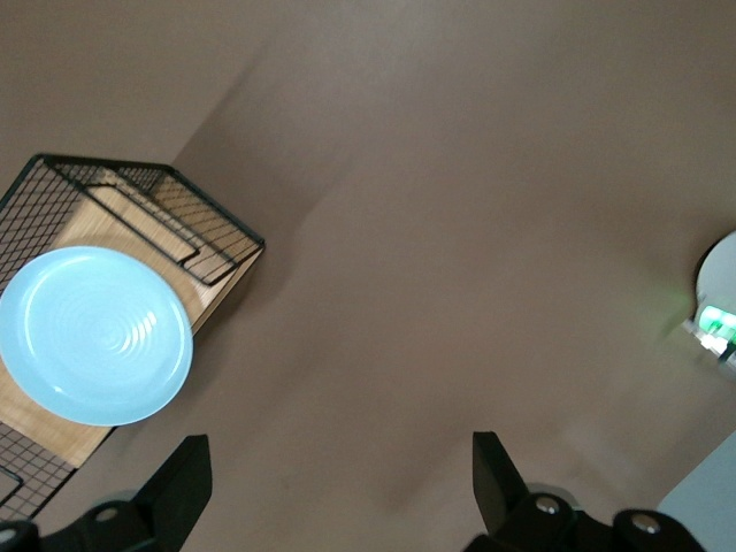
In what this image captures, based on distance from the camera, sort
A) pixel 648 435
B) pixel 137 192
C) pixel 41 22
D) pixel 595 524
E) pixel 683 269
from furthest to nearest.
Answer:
pixel 648 435 → pixel 683 269 → pixel 41 22 → pixel 137 192 → pixel 595 524

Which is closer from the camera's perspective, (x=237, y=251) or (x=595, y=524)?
(x=595, y=524)

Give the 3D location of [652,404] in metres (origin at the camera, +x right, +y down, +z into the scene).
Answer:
(0.433, 0.194, 0.677)

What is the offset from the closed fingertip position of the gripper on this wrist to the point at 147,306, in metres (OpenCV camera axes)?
(-0.205, -0.032, 0.264)

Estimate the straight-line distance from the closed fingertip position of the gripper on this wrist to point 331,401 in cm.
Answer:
50.4

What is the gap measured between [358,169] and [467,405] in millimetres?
377

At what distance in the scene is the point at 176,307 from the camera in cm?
42.3

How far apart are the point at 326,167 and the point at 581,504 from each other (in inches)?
26.08

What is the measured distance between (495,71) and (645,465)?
0.64 m

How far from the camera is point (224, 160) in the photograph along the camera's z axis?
22.34 inches

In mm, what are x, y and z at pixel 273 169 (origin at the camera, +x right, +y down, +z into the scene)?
(-126, -140, 573)

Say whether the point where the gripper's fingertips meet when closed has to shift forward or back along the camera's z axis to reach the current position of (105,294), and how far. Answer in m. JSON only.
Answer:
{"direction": "forward", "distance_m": 0.261}

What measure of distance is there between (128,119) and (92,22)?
113mm

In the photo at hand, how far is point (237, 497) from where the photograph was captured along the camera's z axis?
0.68 m

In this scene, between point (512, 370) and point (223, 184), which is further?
point (512, 370)

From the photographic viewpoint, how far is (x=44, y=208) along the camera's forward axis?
0.56 metres

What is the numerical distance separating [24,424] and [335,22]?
57.7 cm

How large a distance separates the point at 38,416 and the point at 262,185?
361 mm

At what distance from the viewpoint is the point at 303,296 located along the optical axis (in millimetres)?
612

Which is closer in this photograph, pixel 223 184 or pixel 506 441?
pixel 223 184

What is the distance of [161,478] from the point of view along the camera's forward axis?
11.9 centimetres

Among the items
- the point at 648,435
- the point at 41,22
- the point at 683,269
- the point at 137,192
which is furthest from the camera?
the point at 648,435

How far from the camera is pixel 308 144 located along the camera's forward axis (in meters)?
0.57

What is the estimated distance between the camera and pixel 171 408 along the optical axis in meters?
0.64

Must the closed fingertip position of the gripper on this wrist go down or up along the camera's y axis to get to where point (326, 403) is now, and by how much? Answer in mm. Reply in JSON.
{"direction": "down", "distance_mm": 123}

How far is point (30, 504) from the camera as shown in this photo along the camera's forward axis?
0.64 metres

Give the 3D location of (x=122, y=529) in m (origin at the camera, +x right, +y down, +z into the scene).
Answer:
(-0.055, 0.056, 0.097)
